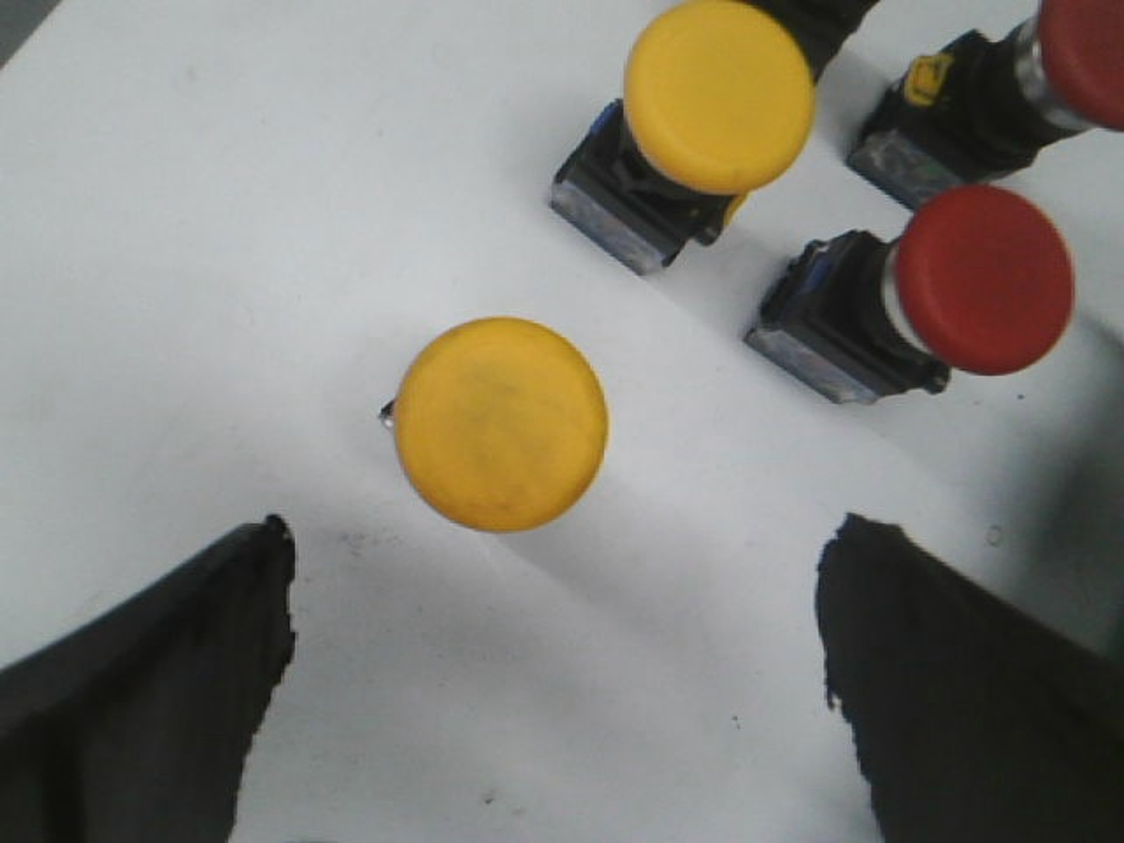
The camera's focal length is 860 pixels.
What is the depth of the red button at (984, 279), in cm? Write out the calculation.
Physical span ≈ 3.7 cm
Edges: (984, 187), (984, 373)
Apparent span = 373 − 187 = 186 px
Distance = focal length × physical span ÷ apparent span = 860 × 3.7 ÷ 186 = 17.1 cm
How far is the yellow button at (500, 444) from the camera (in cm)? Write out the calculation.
Physical span ≈ 3.7 cm
Edges: (500, 318), (500, 531)
Apparent span = 531 − 318 = 213 px
Distance = focal length × physical span ÷ apparent span = 860 × 3.7 ÷ 213 = 14.9 cm
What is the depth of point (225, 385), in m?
0.21
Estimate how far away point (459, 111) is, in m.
0.23
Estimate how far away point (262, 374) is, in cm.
21.4
